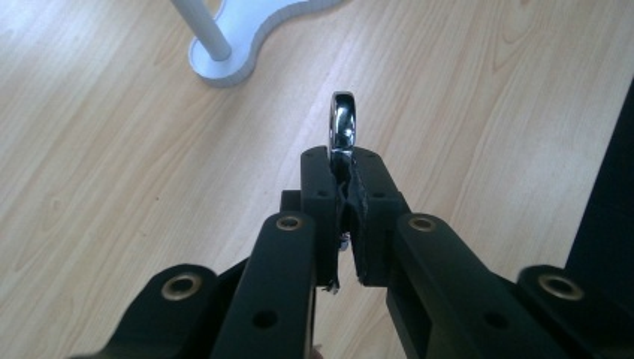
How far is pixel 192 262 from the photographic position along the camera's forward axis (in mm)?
267

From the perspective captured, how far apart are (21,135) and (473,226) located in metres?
0.417

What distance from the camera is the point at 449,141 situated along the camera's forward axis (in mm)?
267

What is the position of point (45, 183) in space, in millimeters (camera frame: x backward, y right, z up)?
(-296, -249, -3)

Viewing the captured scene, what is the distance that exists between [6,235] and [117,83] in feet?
0.550

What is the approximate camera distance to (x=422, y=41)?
289mm

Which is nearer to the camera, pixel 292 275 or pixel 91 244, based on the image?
pixel 292 275

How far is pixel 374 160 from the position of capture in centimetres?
11.1

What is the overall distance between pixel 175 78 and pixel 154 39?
0.170 feet

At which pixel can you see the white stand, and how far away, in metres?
(225,63), 0.290 metres

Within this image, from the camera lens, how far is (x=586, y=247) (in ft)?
0.788

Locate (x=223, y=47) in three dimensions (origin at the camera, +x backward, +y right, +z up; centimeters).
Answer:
(-28.0, -8.1, 11.5)

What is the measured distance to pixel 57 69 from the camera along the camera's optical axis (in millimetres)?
323

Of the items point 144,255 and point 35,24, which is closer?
point 144,255

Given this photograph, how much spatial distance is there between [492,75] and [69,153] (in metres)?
0.387

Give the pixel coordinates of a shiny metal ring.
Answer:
(343, 124)

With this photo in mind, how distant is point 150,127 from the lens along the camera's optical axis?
0.976ft

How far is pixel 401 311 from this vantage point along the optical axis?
0.077 metres

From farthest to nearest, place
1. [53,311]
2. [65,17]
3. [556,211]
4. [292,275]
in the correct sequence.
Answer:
1. [65,17]
2. [53,311]
3. [556,211]
4. [292,275]
